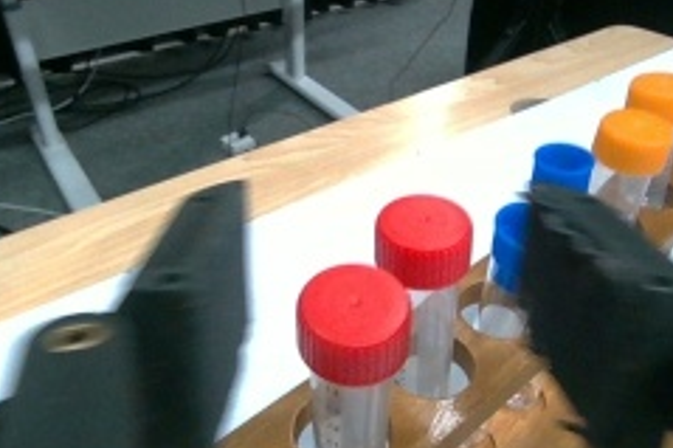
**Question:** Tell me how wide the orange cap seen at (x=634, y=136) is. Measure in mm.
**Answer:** Probably around 21 millimeters.

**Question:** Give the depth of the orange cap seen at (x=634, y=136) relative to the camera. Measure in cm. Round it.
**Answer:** About 17 centimeters from the camera.

